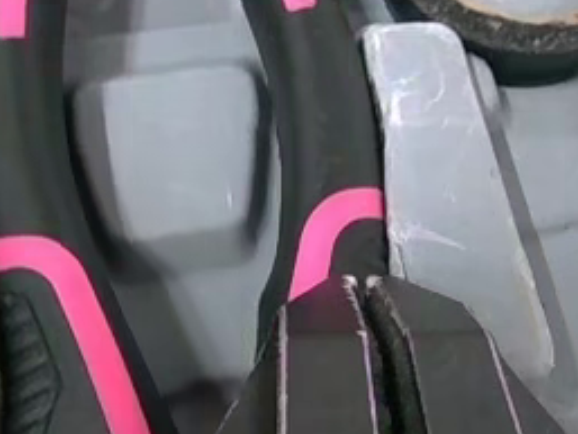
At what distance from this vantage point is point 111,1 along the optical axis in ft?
0.406

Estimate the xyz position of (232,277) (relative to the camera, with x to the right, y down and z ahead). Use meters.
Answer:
(-0.007, 0.008, 0.110)

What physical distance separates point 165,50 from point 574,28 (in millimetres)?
55

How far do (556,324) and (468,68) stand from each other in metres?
0.035

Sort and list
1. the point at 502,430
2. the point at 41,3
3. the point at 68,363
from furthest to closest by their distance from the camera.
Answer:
the point at 41,3 → the point at 68,363 → the point at 502,430

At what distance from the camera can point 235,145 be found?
0.114m

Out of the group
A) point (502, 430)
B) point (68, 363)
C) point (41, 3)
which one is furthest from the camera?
point (41, 3)

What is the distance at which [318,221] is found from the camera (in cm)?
10.2

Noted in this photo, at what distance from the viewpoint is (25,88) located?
105 millimetres

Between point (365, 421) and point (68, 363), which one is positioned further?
point (68, 363)

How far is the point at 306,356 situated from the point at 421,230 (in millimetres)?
30

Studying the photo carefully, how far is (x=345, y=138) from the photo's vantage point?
0.108 meters

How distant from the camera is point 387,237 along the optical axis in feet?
0.335

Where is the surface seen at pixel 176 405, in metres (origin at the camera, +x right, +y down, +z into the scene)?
(-0.013, 0.022, 0.103)

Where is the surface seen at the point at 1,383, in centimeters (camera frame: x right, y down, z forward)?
(-3.0, 1.7, 9.1)

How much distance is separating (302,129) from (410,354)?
40mm

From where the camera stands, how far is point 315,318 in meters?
0.087

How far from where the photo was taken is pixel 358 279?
9.8 centimetres

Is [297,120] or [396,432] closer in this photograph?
[396,432]

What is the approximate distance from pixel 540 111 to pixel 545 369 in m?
0.040

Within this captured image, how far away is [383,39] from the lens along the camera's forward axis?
11.5cm

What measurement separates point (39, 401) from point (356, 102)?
5.2cm

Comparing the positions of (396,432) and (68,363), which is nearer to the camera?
(396,432)
